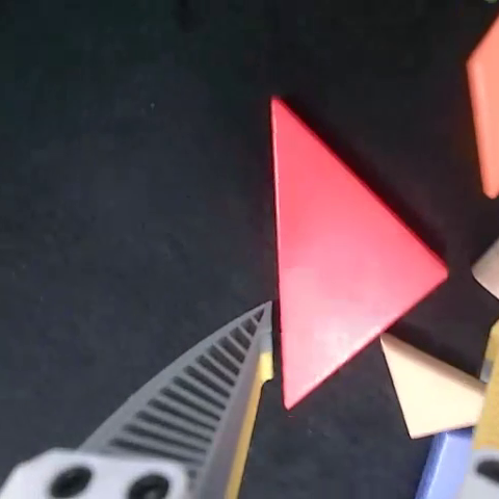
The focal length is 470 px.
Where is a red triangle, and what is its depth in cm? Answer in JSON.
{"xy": [353, 269], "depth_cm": 13.6}
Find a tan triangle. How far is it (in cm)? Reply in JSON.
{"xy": [440, 397], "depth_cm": 13.8}
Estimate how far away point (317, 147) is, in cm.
12.7
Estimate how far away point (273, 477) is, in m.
0.164
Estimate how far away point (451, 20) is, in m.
0.115
